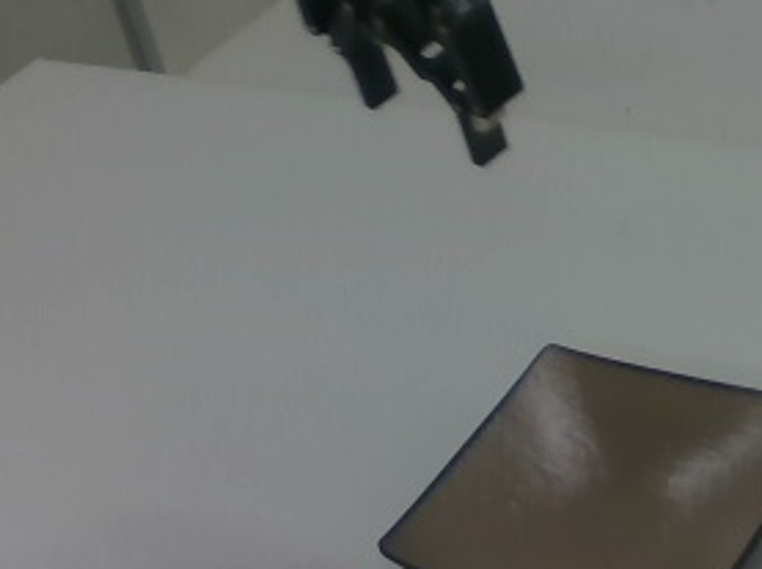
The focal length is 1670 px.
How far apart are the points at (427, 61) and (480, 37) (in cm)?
3.8
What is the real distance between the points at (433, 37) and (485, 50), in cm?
4.3
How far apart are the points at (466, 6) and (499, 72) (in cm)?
4.5
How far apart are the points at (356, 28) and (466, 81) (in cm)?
9.8
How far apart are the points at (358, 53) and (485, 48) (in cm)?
12.3
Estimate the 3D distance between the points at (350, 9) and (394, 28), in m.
0.03
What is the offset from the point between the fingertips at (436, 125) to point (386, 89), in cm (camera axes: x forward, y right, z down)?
2.5, -3.0, -2.1
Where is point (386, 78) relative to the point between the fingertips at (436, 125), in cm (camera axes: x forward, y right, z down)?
2.2, -2.9, -2.7
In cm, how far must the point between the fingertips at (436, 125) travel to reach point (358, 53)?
5.7
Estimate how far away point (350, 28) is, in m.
0.86
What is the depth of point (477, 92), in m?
0.81
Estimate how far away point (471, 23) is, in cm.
80.0
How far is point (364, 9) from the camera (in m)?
0.85
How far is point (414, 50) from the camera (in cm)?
82.9
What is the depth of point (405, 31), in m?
0.83
